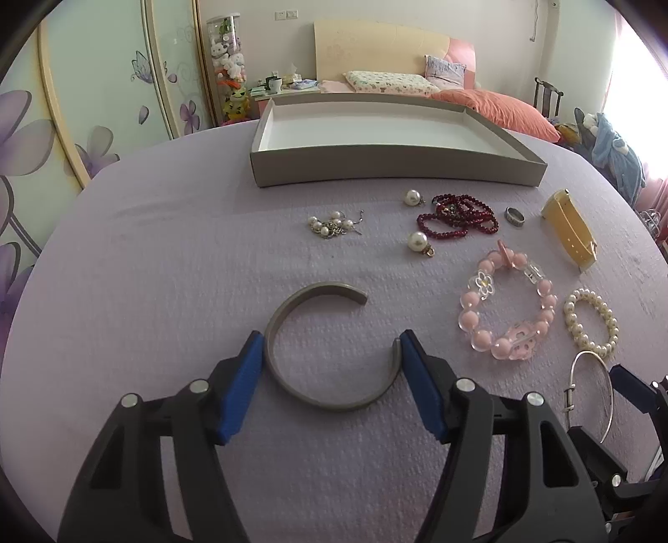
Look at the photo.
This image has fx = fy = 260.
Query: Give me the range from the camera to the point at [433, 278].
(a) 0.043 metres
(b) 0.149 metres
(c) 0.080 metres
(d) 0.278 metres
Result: b
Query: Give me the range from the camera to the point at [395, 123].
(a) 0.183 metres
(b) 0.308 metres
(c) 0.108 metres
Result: b
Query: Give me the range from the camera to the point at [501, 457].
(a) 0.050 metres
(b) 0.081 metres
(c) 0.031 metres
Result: b
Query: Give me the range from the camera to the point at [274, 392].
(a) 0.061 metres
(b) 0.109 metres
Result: b
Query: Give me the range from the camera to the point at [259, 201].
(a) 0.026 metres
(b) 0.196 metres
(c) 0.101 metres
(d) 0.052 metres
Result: b
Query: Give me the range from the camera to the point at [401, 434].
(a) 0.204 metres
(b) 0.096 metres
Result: b
